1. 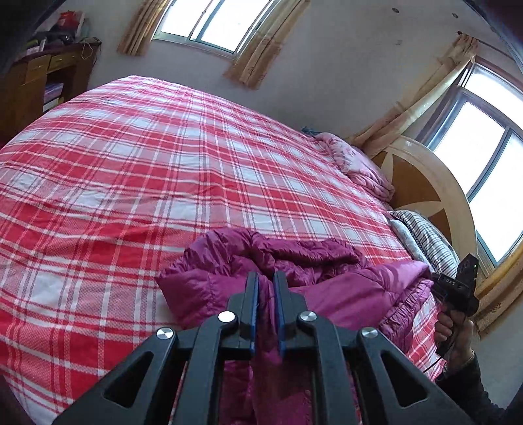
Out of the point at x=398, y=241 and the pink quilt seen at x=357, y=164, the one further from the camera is the pink quilt seen at x=357, y=164.
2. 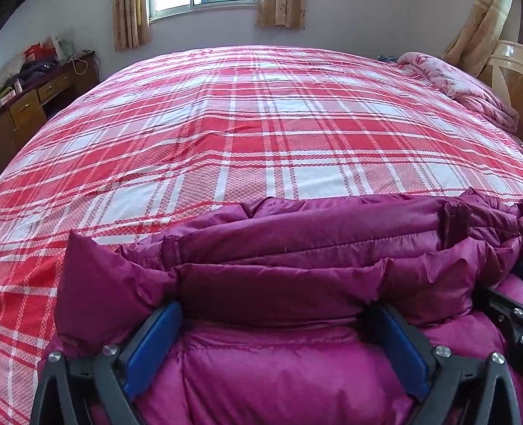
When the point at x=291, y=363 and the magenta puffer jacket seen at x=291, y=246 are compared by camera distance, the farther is the magenta puffer jacket seen at x=291, y=246.
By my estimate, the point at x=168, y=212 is 6.4 in from the camera.
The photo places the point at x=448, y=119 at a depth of 14.9 in.
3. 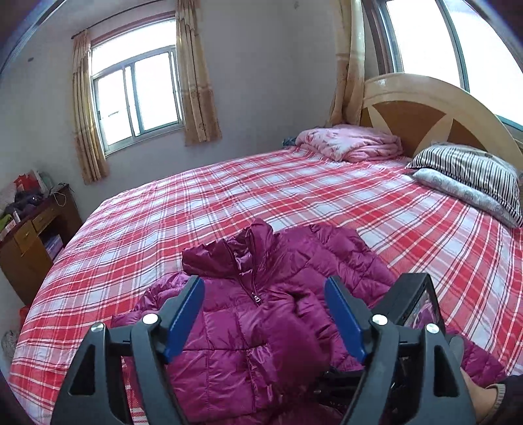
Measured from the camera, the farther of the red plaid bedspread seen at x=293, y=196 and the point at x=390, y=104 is the point at x=390, y=104.
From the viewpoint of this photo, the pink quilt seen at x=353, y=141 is 37.6 in away.
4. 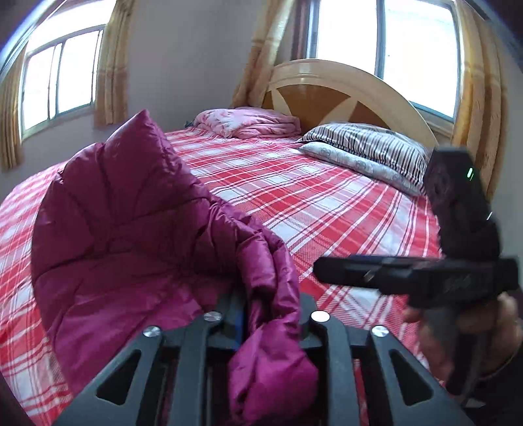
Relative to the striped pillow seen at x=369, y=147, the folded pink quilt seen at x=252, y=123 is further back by 12.0 in.
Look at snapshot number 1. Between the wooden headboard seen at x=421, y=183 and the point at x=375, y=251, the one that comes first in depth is the point at x=375, y=251.
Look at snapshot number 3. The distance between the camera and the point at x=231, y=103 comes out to 72.9 in.
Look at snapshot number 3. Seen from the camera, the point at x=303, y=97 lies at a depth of 77.1 in.
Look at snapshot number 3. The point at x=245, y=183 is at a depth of 32.6 in.
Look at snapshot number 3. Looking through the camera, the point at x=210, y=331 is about 9.6 in away.
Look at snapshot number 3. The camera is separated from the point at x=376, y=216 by 19.4 in.
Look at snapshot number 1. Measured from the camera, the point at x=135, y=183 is 12.3 in away.
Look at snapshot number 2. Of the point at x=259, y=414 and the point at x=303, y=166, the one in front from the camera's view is the point at x=259, y=414.
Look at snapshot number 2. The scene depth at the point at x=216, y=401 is 2.8 in.
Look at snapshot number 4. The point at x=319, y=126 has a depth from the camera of 34.8 in.
